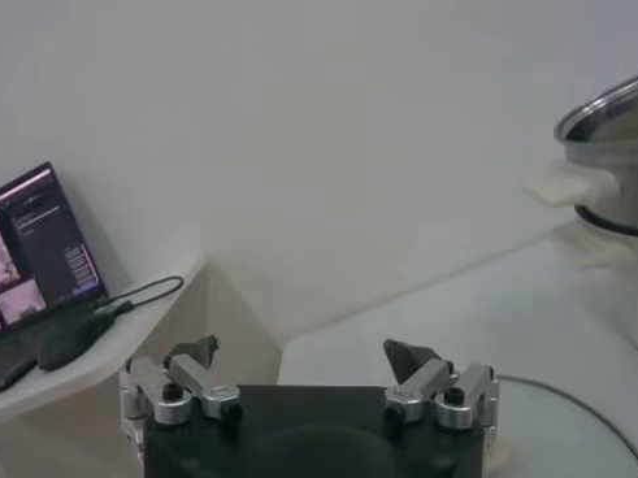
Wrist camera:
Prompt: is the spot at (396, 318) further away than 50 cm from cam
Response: yes

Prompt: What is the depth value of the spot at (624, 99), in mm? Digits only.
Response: 445

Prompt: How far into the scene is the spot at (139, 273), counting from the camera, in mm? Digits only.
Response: 760

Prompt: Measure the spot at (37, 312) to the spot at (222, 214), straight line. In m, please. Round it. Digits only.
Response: 0.39

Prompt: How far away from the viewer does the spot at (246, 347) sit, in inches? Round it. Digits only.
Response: 31

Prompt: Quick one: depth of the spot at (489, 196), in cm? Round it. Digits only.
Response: 69

